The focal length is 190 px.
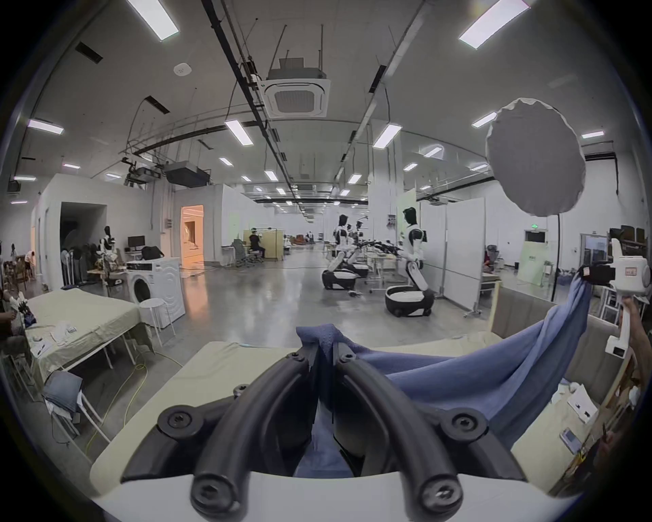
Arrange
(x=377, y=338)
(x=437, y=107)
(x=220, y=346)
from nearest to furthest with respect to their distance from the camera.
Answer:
(x=220, y=346) < (x=377, y=338) < (x=437, y=107)

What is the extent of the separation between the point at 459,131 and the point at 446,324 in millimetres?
6875

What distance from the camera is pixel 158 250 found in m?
2.05

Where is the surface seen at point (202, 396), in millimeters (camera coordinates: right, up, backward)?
(-510, -556, -563)

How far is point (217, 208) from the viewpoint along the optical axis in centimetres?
614.7

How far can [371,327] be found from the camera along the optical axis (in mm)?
2356

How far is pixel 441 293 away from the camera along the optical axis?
329.9cm

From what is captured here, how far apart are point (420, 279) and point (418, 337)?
37.07 inches

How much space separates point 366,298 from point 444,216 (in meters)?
2.17

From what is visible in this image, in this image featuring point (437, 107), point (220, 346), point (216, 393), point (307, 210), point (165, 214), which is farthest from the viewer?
point (307, 210)

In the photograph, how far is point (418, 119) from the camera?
477.3 centimetres

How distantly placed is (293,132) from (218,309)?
21.358 ft

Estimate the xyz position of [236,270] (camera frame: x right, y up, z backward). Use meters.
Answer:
(-2.934, -0.282, -5.891)

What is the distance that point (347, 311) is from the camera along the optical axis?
2910 mm

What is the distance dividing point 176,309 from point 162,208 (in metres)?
5.61

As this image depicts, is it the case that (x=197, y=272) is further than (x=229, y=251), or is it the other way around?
(x=229, y=251)

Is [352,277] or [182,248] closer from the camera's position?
[352,277]

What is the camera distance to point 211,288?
12.656 ft

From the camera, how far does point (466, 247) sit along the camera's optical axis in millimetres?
2611

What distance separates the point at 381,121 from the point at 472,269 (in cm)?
555.3

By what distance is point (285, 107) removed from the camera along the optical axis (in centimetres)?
242.9

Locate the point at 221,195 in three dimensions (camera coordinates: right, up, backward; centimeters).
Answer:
(-380.2, 241.0, -608.4)

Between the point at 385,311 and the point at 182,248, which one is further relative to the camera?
the point at 182,248
